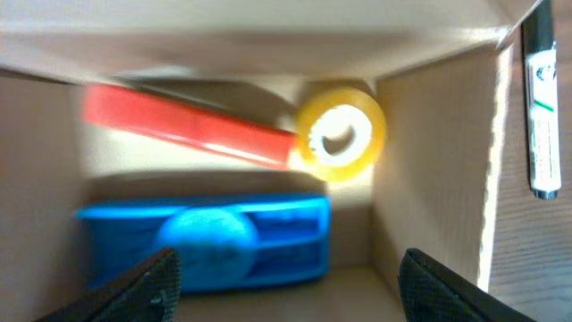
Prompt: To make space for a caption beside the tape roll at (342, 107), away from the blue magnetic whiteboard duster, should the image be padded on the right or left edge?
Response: right

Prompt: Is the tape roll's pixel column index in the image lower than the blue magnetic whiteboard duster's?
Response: no

